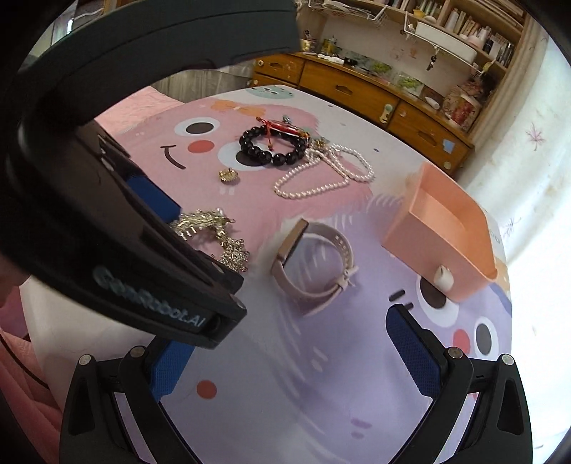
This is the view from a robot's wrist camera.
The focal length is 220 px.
1. Would the surface at (x=455, y=120) be more than 200 centimeters from the camera in this shot?
No
2. Would the surface at (x=288, y=142) be more than 50 centimeters from the camera in this shot?
No
3. Would the surface at (x=448, y=374) be more than 4 centimeters from the camera in this shot?
Yes
